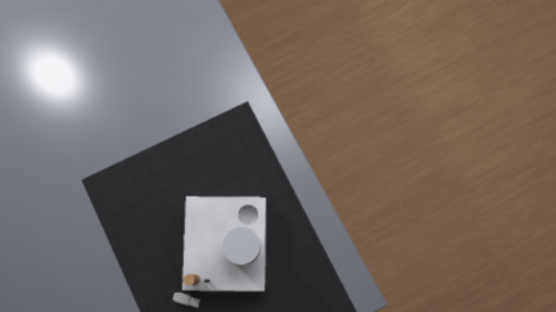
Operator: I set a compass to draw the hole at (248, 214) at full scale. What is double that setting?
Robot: 31 millimeters
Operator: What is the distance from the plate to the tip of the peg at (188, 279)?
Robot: 54 millimeters
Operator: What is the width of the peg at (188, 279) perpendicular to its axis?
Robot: 15 millimeters
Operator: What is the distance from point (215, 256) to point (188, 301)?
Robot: 82 millimeters
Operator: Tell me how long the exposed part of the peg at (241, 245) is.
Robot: 48 millimeters
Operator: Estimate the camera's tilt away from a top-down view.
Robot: 15°
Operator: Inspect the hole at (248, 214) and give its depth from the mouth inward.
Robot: 17 millimeters
